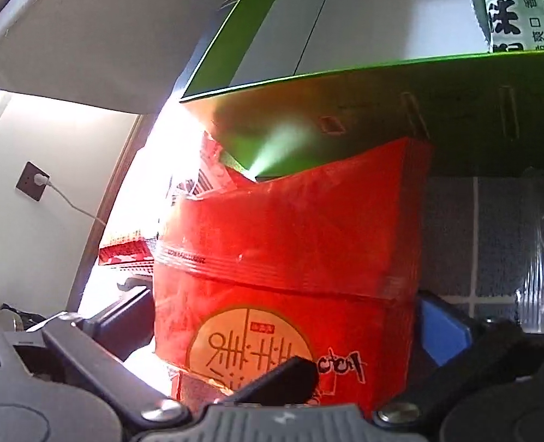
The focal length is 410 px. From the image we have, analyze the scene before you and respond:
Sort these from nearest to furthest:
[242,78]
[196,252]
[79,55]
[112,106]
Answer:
[196,252]
[242,78]
[79,55]
[112,106]

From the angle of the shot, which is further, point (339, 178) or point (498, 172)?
point (498, 172)

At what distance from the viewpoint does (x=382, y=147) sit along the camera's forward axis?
13.7 centimetres

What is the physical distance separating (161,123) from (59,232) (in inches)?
35.20

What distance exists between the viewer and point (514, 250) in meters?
0.139

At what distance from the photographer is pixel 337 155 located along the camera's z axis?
0.184m

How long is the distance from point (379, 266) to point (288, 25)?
0.200m

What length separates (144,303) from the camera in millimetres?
120

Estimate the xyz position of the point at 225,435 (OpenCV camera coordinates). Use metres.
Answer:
(-0.007, 0.031, 0.053)

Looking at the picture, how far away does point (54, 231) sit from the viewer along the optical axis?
1035mm

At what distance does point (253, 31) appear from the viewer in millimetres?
225

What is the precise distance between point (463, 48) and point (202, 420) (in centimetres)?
22.5

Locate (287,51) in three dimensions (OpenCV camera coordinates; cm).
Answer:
(1.0, -11.2, 25.3)

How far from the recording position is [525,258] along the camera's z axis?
13.5 cm

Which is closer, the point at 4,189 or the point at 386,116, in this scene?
the point at 386,116

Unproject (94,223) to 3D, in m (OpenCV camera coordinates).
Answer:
(-0.542, 0.013, 1.156)

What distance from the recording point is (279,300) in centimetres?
12.2

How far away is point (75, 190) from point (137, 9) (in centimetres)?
77.0

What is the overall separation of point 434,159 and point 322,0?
196 mm

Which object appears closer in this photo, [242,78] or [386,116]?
[386,116]

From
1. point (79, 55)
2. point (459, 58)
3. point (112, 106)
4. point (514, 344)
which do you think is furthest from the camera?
point (112, 106)

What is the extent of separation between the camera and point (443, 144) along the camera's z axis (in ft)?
0.493

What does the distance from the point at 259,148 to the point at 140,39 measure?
0.477 meters
